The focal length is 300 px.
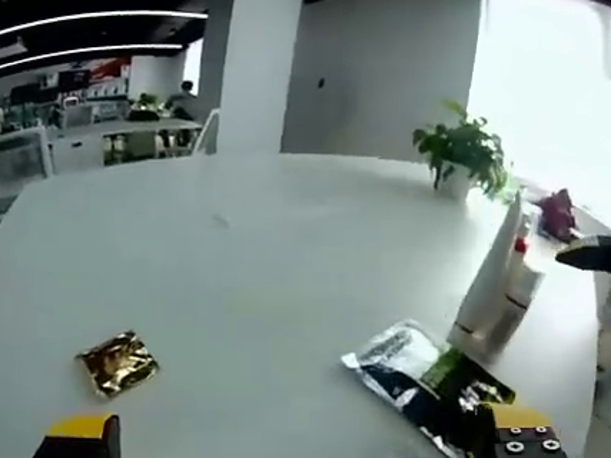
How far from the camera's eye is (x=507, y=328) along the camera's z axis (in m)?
0.247

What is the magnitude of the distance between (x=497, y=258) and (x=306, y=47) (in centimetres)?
379.3

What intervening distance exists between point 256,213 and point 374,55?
9.536 feet

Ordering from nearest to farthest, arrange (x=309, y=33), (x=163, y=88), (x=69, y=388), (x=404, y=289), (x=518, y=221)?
1. (x=69, y=388)
2. (x=518, y=221)
3. (x=404, y=289)
4. (x=309, y=33)
5. (x=163, y=88)

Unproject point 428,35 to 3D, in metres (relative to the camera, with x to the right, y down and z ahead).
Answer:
(1.147, -1.858, 2.252)

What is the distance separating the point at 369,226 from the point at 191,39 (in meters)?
5.721

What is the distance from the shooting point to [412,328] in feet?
1.013

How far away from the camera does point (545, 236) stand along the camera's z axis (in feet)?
2.942

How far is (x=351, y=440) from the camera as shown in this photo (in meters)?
0.179

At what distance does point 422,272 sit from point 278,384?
307mm

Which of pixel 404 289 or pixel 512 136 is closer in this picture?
pixel 404 289

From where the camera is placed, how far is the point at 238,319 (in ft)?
0.933

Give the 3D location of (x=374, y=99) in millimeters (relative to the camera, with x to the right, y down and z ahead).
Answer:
(690, -1321, 2820)

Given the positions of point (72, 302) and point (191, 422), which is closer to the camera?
point (191, 422)

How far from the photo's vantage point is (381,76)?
2.704 metres

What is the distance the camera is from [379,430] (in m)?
0.189

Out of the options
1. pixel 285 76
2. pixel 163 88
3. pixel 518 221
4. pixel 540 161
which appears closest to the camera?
pixel 518 221

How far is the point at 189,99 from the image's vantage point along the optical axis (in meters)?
3.550

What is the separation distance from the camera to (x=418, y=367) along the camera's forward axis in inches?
9.89

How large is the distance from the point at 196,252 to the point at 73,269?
175 mm

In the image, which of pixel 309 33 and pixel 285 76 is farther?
pixel 309 33

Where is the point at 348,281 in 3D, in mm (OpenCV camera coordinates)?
(56, 66, 384)

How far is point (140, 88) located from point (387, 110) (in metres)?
4.121
